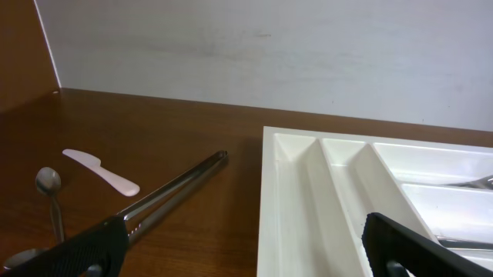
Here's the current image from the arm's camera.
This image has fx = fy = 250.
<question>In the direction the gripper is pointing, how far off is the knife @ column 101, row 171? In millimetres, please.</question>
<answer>242</answer>
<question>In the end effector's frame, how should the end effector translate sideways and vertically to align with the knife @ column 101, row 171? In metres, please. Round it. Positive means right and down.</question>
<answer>[-0.22, 0.13]</answer>
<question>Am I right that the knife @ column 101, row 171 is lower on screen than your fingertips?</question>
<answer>no</answer>
